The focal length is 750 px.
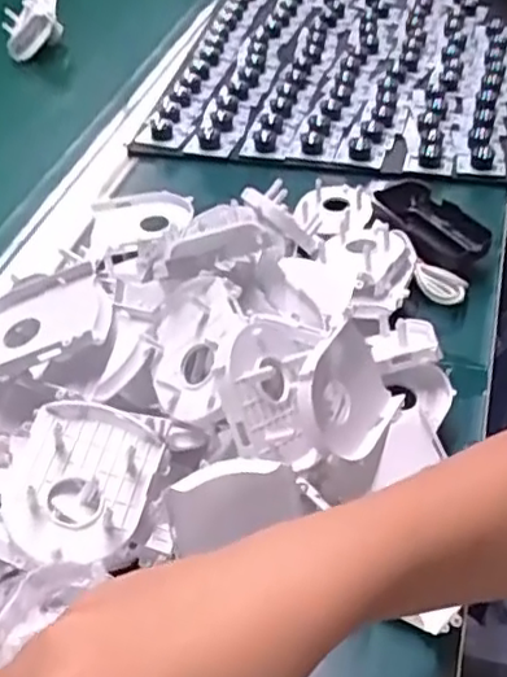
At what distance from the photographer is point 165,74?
2.712 ft

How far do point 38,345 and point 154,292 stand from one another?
0.074 metres

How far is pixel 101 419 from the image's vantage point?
39.5 centimetres

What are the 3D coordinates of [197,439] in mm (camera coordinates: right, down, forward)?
(-31, 56, 419)

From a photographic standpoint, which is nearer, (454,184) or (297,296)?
(297,296)

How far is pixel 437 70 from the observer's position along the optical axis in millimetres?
811

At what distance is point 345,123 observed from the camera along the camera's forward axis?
76.1 cm

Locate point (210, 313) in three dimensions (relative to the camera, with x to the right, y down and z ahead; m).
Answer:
(-0.023, -0.013, 0.434)

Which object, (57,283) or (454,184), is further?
(454,184)

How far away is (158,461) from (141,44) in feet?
3.585

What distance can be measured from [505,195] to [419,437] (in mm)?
343

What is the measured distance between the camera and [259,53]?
84.1 centimetres

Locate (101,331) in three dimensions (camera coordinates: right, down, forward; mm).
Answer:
(-82, -3, 428)

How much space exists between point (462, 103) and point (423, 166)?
12.4 centimetres

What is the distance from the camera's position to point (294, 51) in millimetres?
861

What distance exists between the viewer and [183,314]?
1.448 ft

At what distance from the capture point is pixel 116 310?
0.459m

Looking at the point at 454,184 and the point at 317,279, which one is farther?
the point at 454,184

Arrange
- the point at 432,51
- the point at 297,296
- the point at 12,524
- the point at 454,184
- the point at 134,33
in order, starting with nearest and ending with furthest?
the point at 12,524 < the point at 297,296 < the point at 454,184 < the point at 432,51 < the point at 134,33

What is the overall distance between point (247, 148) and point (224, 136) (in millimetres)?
24

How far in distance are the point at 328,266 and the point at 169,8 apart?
2.889ft

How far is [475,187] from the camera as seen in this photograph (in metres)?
0.681

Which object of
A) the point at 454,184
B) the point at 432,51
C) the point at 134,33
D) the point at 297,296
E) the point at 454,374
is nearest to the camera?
the point at 297,296
